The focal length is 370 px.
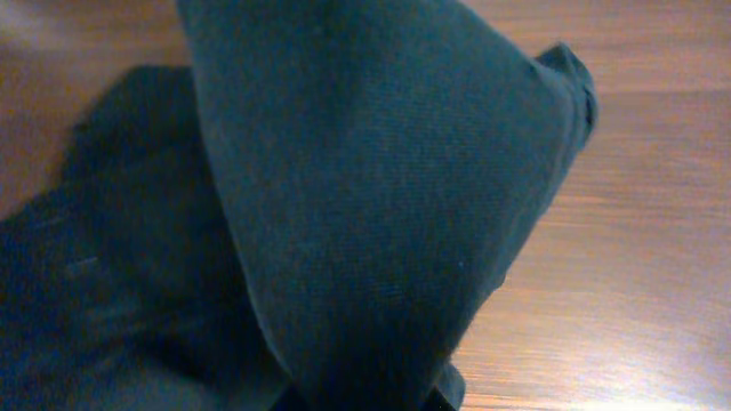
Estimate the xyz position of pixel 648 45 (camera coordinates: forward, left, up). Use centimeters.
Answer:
(28.9, -22.2, 12.7)

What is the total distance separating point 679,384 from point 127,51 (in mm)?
566

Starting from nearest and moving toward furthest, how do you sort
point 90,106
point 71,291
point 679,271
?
1. point 679,271
2. point 71,291
3. point 90,106

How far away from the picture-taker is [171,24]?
14.48 inches

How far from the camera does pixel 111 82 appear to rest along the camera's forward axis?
375mm

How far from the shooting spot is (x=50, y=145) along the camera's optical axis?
0.384 meters

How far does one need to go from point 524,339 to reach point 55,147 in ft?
1.599

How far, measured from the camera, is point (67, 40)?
391 millimetres

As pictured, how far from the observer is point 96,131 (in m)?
0.338

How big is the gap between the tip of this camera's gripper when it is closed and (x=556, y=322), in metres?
0.250

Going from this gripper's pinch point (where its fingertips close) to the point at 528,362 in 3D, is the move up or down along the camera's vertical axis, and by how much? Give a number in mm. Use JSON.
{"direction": "down", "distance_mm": 89}

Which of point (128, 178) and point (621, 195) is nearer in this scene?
point (621, 195)

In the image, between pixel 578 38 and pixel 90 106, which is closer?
pixel 578 38

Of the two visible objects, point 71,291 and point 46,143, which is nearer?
point 71,291

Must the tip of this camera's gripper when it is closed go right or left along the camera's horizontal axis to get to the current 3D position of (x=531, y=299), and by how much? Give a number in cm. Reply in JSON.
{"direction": "right", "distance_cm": 13.2}

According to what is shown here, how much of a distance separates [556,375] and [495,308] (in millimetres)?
67

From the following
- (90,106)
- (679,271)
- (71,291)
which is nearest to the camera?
(679,271)

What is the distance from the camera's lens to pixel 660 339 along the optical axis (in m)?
0.274

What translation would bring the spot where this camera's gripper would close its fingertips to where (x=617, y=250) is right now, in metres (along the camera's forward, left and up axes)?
(0.188, -0.194, 0.000)

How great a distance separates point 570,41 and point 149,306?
0.404 meters

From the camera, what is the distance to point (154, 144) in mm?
322

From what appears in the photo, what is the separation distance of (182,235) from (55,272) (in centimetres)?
10.7

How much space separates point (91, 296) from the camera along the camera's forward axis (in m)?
0.297

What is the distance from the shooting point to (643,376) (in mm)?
274

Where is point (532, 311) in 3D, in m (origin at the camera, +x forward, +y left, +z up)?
(0.291, -0.131, -0.083)

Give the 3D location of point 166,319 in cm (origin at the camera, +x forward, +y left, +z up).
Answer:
(29.4, 16.0, -9.0)

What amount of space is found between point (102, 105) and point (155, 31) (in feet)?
0.305
